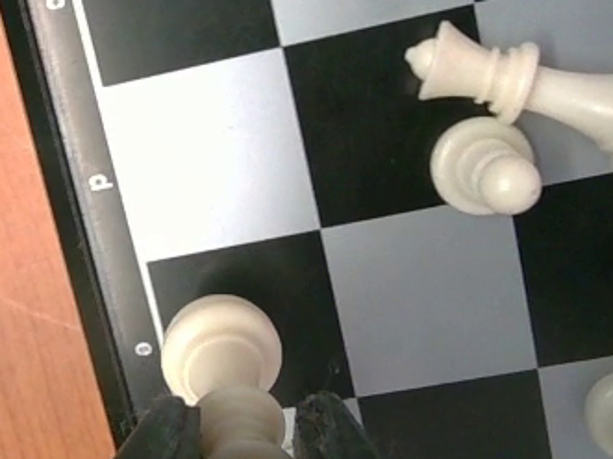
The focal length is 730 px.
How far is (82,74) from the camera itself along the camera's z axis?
12.1cm

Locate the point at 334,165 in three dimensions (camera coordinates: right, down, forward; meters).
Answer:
(0.004, -0.011, 0.123)

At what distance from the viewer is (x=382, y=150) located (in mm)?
123

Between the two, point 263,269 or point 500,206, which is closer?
point 500,206

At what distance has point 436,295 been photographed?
128 mm

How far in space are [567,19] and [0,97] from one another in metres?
0.10

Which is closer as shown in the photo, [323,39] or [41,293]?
[323,39]

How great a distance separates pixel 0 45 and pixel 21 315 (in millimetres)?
56

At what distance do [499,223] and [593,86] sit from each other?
0.03 m

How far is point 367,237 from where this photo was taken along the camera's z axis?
12.6 centimetres

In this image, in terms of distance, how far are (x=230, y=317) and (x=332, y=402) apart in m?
0.03

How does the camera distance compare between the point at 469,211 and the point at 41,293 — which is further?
the point at 41,293

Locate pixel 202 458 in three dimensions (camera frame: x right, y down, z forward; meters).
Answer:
(-0.013, 0.028, 0.089)

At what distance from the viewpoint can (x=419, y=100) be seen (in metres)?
0.12

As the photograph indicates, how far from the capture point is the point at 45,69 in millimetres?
121

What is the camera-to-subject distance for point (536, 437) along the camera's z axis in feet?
0.44

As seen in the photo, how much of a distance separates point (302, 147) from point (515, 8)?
4.1 cm

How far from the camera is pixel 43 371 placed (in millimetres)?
152

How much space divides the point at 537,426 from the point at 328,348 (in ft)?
0.13

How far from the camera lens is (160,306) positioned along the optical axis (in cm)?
13.0

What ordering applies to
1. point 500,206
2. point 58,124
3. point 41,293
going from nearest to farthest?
point 500,206 → point 58,124 → point 41,293

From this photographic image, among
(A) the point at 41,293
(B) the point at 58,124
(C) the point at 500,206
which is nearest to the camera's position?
(C) the point at 500,206

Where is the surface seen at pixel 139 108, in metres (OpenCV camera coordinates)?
(-0.029, -0.021, 0.122)
